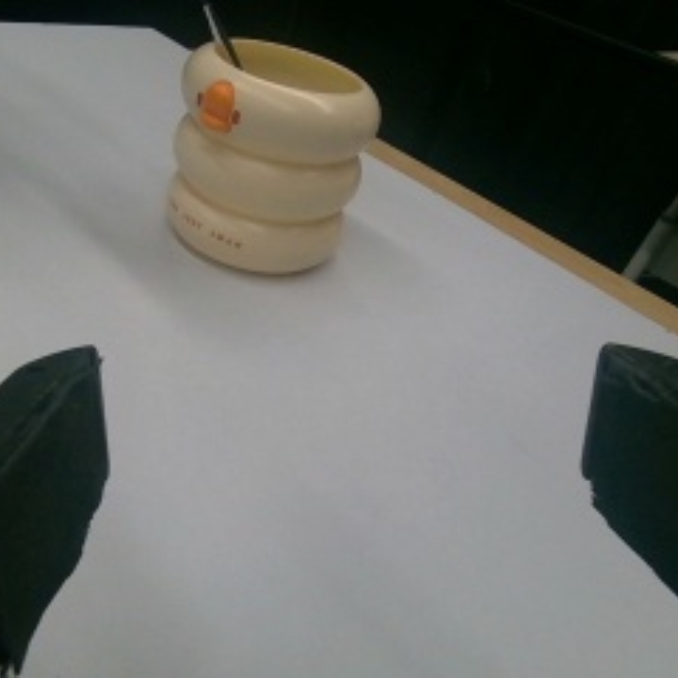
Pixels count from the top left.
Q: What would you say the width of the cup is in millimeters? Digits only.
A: 98
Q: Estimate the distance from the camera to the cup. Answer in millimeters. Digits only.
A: 282
